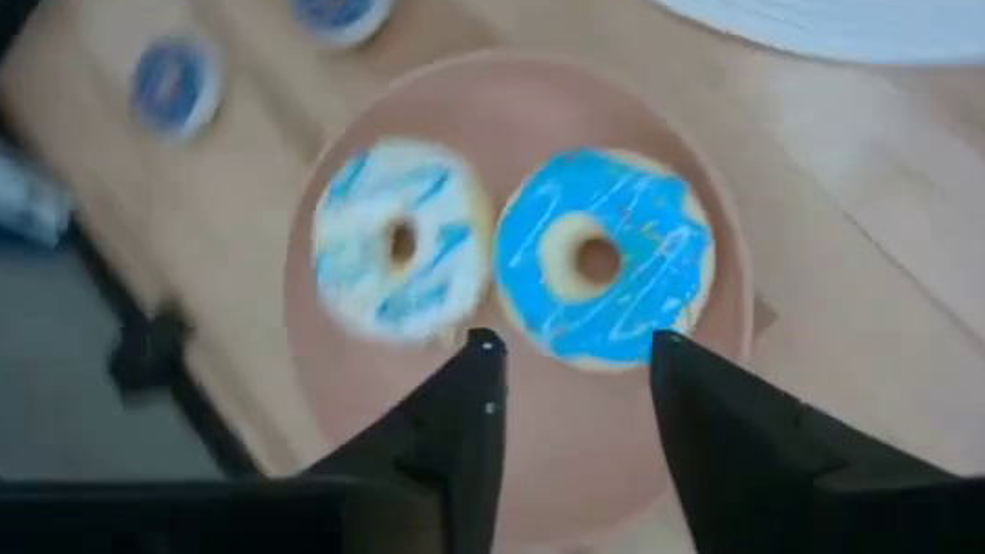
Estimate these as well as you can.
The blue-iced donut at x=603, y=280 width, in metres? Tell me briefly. Width-wise, the blue-iced donut at x=603, y=280 comes in at 0.077 m.
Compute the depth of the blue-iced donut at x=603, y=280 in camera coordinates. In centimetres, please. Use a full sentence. From where the picture was taken, the blue-iced donut at x=603, y=280 is about 21.0 cm away.
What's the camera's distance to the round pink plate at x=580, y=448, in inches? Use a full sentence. In this image, the depth of the round pink plate at x=580, y=448 is roughly 9.2 in.
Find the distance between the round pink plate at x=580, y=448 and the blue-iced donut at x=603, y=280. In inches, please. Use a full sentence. A string stretched from the round pink plate at x=580, y=448 to the blue-iced donut at x=603, y=280 would measure 2.8 in.
